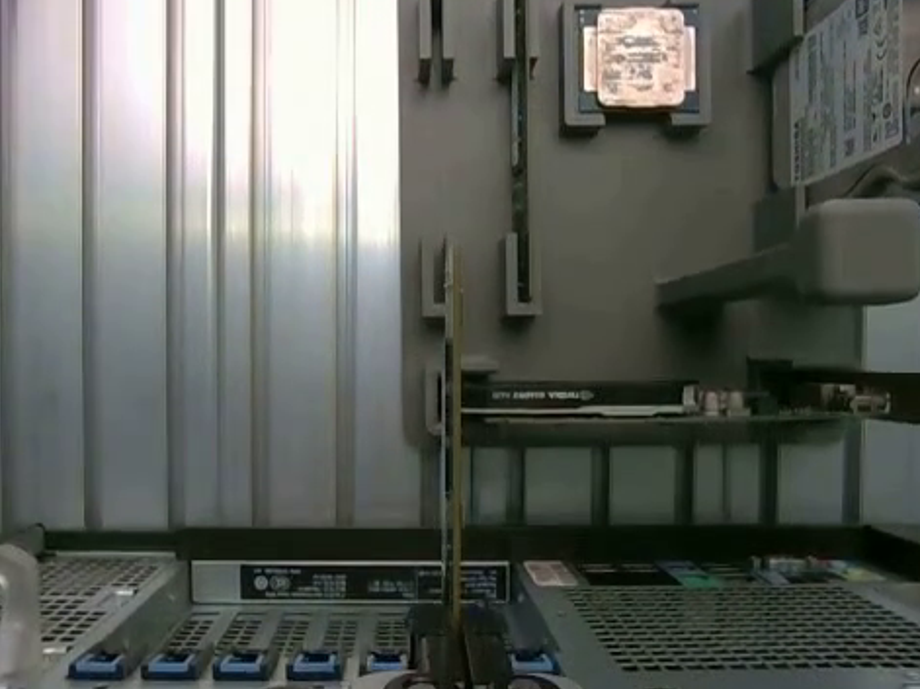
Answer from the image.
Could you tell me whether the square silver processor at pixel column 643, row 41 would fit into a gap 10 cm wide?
yes

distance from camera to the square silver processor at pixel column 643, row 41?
I'd say 335 mm.

